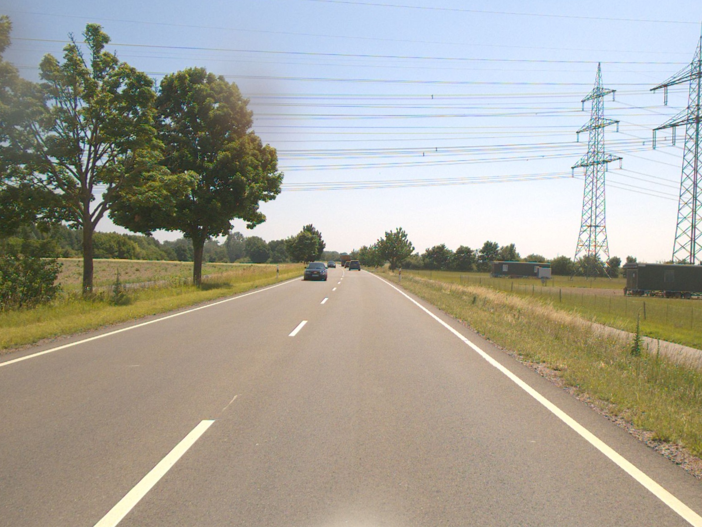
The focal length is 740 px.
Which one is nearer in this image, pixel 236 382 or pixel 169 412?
pixel 169 412

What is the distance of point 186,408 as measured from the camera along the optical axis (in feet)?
25.4

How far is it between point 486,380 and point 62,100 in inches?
677

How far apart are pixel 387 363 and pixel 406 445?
498cm

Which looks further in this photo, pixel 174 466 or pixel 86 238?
pixel 86 238

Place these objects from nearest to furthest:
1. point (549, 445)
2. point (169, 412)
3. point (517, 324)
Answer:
point (549, 445) → point (169, 412) → point (517, 324)

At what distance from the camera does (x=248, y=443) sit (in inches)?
246

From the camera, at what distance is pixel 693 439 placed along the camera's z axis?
6472 mm

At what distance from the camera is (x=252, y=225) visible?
42453 mm

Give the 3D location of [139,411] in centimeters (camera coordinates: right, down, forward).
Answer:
(-212, 142, 754)

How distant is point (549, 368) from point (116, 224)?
34482 mm

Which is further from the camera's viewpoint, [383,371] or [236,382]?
[383,371]

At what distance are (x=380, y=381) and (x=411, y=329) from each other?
713cm

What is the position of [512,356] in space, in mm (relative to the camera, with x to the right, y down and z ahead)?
(2656, 1466, 12035)

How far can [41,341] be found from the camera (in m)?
13.7

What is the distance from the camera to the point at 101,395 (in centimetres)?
838

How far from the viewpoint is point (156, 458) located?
5.75 metres

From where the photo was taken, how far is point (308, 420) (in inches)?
279

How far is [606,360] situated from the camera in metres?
12.7

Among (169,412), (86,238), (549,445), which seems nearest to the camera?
(549,445)

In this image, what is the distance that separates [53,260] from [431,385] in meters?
16.1

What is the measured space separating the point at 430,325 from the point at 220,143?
25457 millimetres

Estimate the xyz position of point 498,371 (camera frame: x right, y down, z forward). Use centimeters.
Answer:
(210, 146, 1038)
